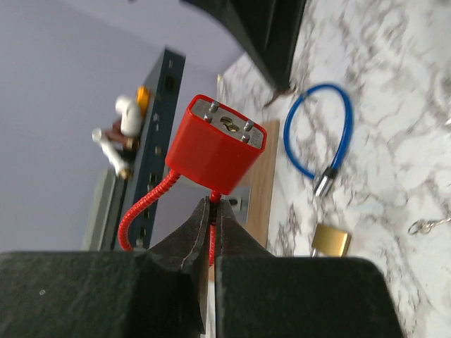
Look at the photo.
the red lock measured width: 3.2 cm
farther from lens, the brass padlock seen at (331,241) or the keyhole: the brass padlock
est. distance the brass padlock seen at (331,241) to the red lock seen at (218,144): 44.7 cm
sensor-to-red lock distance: 10.6 cm
